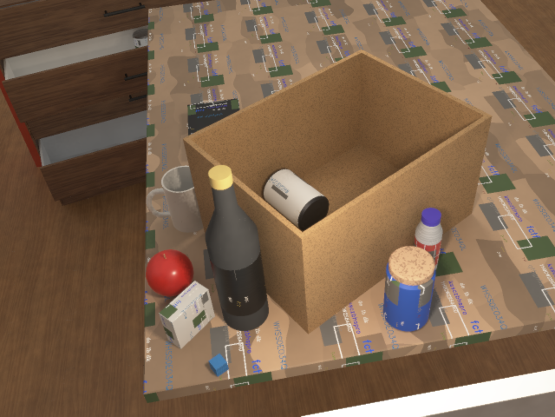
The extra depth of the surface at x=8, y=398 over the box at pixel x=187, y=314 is 96 cm.
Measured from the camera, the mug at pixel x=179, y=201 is 107 cm away.
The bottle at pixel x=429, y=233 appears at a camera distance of 95 cm.
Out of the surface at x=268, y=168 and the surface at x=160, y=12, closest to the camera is the surface at x=268, y=168.
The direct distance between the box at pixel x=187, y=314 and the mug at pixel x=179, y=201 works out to 24 cm.
